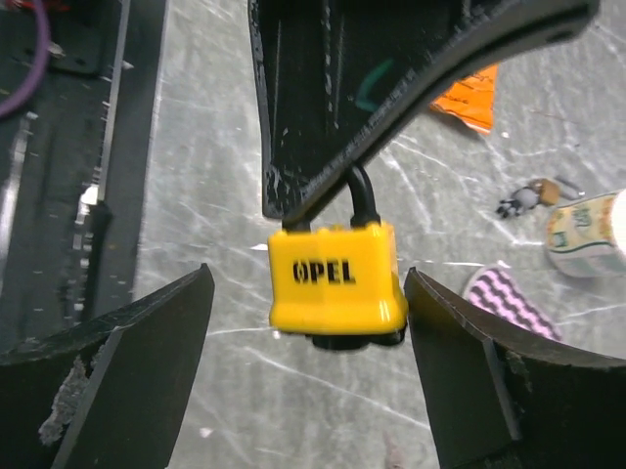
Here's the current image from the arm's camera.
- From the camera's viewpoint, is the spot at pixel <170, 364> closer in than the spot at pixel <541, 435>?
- No
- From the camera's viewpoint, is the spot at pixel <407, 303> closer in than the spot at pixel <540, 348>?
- No
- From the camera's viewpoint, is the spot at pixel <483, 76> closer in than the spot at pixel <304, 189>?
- No
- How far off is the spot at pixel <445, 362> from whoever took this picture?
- 10.0 centimeters
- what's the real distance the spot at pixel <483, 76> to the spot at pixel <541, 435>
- 51.8 centimeters
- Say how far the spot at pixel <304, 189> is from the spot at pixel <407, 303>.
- 5.4 centimeters
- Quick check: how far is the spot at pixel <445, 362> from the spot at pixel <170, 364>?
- 7.6 centimeters
